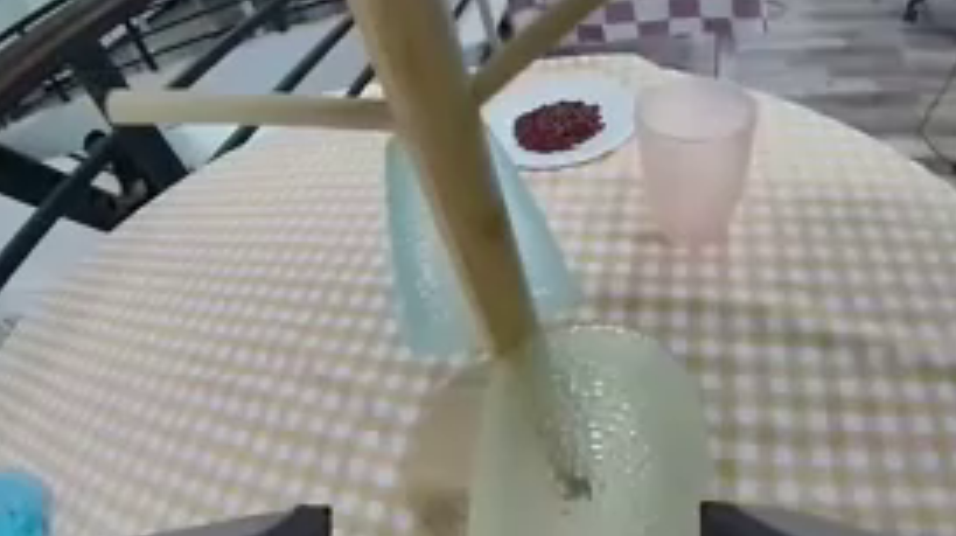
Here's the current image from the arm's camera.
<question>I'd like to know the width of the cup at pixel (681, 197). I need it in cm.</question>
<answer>approximately 6.4 centimetres</answer>
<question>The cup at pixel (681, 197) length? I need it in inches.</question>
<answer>approximately 4.4 inches</answer>
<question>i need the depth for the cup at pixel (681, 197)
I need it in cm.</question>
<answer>approximately 33.0 centimetres</answer>
